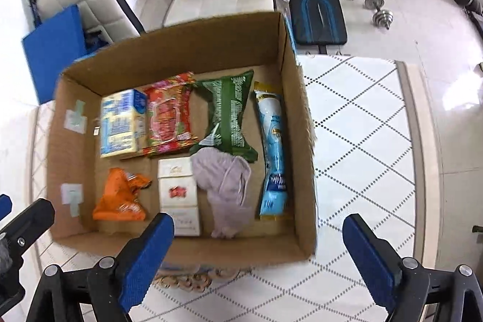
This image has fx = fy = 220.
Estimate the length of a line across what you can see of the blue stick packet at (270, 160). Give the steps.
Actual size ≈ 16.5 cm
Edges: (267, 85), (273, 215)
Size in the image = √((273 - 267)² + (215 - 85)²) = 130 px
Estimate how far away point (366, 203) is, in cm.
28.0
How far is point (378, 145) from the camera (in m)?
0.291
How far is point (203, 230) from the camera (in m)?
0.278
